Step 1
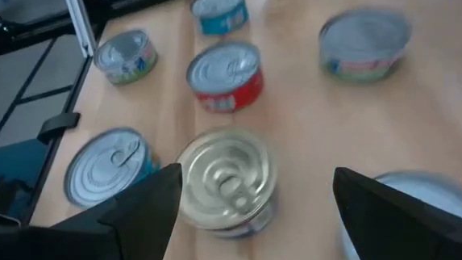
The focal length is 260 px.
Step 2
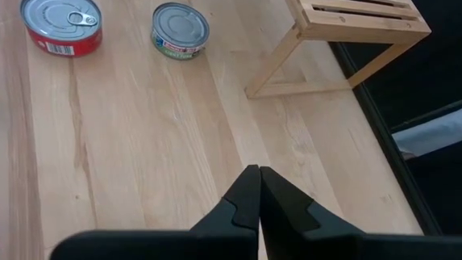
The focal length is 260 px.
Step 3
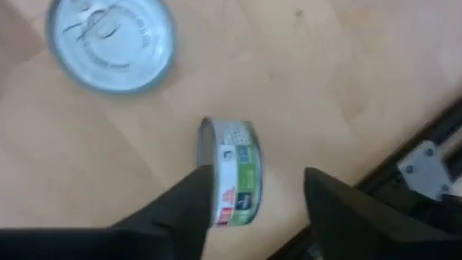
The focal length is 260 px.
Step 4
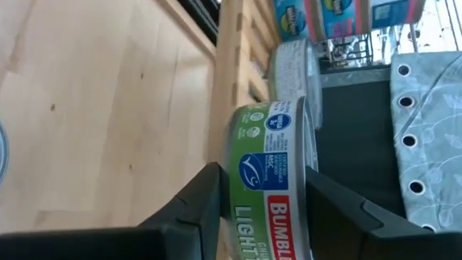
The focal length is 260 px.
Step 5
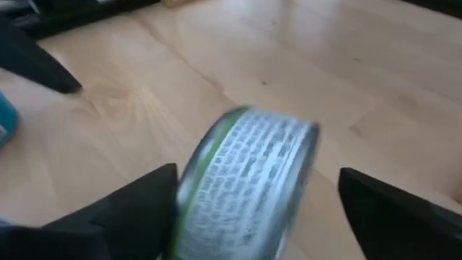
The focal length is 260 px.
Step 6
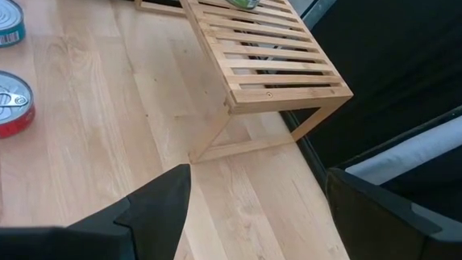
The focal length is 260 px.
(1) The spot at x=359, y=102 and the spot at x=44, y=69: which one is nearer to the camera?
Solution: spot at x=44, y=69
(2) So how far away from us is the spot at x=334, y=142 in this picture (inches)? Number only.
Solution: 57.7
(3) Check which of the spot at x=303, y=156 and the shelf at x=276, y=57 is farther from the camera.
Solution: spot at x=303, y=156
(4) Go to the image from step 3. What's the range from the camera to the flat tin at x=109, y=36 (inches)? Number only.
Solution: 7.4
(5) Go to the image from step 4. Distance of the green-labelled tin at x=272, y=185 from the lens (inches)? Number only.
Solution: 3.6
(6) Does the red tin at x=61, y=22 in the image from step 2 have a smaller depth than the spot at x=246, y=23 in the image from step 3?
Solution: No
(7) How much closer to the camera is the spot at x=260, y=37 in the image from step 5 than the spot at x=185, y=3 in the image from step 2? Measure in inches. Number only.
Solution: 6.4
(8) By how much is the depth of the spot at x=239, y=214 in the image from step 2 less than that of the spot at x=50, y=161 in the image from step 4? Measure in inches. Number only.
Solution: 5.9
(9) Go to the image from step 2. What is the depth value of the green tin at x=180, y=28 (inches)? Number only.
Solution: 15.3
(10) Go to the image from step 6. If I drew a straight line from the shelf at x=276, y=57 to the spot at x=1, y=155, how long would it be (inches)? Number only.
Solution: 15.2
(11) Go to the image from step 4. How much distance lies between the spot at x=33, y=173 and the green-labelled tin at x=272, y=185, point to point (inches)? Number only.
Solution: 7.9
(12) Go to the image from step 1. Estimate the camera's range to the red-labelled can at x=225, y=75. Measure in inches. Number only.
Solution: 11.1
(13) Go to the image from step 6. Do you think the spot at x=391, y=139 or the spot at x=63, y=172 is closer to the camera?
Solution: spot at x=63, y=172
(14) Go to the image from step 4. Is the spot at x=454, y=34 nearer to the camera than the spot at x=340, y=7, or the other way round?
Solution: spot at x=340, y=7
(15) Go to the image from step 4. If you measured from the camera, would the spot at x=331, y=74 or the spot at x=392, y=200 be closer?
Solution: spot at x=392, y=200
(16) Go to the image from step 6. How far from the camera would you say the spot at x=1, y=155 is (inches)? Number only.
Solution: 12.6
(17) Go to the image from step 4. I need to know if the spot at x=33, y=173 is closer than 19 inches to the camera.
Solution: Yes
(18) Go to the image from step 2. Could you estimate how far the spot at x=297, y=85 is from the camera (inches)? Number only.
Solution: 18.4
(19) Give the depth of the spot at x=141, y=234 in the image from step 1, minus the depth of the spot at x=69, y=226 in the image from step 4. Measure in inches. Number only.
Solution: -6.1
